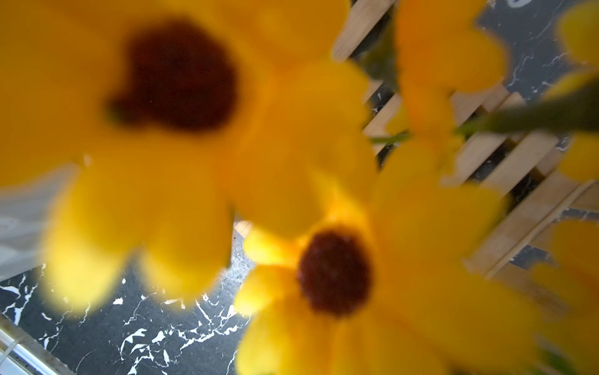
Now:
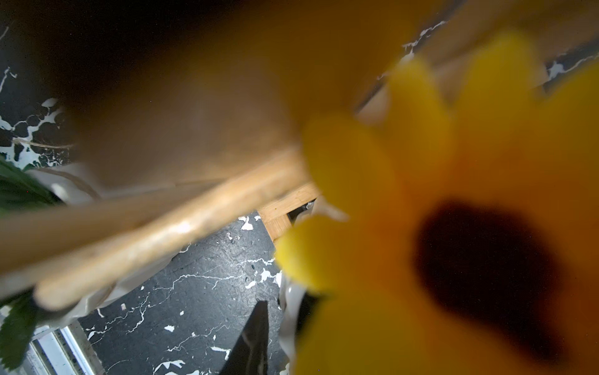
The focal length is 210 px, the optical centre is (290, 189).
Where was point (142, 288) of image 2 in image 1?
hidden
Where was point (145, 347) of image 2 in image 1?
[102, 331]
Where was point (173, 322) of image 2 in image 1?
[118, 293]
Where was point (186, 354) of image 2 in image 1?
[143, 320]
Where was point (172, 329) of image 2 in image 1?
[121, 301]
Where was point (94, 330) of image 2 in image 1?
[48, 336]
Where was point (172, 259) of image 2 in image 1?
hidden
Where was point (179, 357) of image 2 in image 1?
[138, 326]
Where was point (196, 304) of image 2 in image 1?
[133, 266]
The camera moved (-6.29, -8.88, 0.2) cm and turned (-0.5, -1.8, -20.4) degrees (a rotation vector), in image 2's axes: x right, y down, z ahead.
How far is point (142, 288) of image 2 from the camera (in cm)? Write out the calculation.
Match in image 1: hidden, so can't triangulate
Depth by eye ≈ 19.7 cm
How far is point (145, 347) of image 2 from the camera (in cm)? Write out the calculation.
Match in image 1: (102, 331)
Lens distortion: small, but non-square pixels can throw off triangulation
Depth by eye ≈ 20.4 cm
